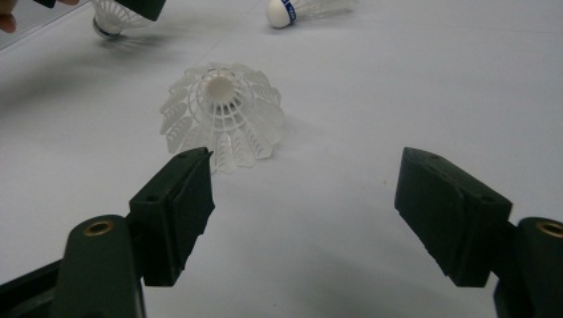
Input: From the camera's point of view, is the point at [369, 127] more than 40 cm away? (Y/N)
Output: N
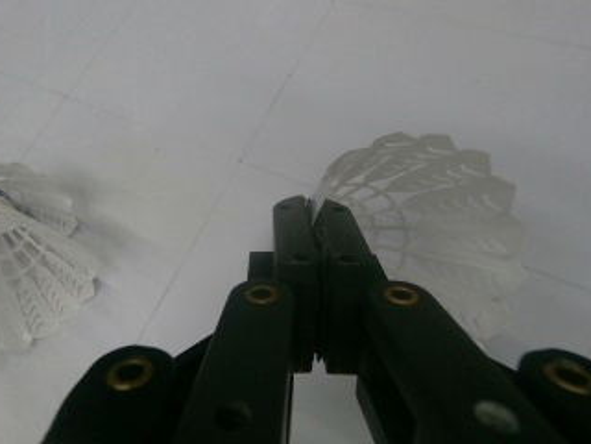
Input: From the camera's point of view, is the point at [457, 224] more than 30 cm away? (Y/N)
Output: N
